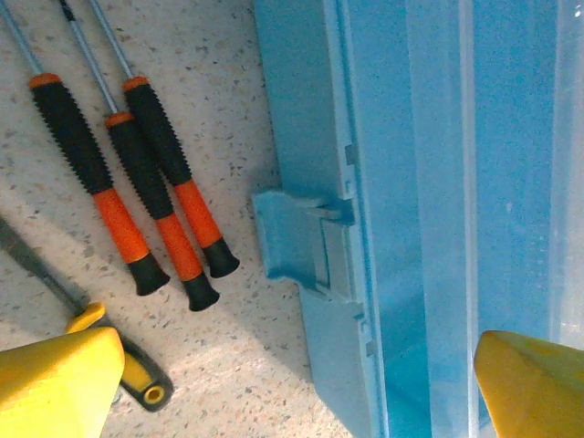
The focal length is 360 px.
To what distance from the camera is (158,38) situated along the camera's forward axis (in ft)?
0.501

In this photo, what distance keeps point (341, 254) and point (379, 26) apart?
14.8 centimetres

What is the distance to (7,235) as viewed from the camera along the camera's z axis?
0.447 ft

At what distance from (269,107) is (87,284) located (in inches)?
4.71

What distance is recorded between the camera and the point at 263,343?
205 millimetres

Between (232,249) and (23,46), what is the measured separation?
0.389ft

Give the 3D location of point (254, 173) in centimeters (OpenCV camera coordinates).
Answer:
(-2.0, -2.3, 18.5)

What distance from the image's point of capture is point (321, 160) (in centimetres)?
13.3

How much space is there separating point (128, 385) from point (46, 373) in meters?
0.104

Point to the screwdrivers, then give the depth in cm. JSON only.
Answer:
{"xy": [150, 187], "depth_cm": 15.2}

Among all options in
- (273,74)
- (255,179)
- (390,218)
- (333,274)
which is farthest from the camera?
(390,218)

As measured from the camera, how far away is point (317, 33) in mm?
116

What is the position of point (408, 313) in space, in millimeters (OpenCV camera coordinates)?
(85, 69, 259)

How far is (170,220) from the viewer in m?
0.158

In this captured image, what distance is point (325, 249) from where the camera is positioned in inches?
5.42

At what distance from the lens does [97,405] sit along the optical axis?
0.084 metres

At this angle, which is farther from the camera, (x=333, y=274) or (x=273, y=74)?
(x=273, y=74)

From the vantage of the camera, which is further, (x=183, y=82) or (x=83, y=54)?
(x=183, y=82)

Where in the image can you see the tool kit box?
[411, 182]
